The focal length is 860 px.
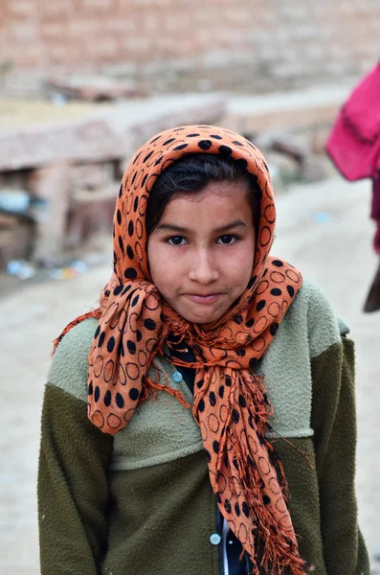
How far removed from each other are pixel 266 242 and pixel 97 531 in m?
0.67

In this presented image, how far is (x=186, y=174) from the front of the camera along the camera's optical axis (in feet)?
5.13

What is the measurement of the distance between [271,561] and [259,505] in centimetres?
12

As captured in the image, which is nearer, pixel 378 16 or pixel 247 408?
pixel 247 408

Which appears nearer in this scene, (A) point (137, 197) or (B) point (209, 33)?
(A) point (137, 197)

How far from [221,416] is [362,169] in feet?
6.71

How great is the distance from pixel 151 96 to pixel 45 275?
15.7ft

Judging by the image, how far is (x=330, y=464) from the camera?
1781 mm

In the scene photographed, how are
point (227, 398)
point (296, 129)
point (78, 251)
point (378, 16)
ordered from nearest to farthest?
1. point (227, 398)
2. point (78, 251)
3. point (296, 129)
4. point (378, 16)

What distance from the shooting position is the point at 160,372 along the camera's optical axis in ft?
5.43

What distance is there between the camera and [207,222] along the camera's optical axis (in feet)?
5.15

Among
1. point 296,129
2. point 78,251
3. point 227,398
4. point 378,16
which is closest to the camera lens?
point 227,398

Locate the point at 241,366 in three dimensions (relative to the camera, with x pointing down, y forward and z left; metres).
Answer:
(0.15, 1.63, -0.10)

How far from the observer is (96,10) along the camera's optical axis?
12008 mm

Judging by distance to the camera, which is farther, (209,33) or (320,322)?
(209,33)

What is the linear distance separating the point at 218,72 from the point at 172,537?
41.3ft

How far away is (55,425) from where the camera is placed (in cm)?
166

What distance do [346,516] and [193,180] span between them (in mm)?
774

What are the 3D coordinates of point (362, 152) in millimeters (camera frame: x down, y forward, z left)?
(-547, 3486, -700)

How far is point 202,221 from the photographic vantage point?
1.57 m

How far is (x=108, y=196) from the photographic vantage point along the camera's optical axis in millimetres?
7543

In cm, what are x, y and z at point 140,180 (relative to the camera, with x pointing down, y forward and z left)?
(-20, 162, 9)

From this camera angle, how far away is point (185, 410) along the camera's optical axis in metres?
1.65
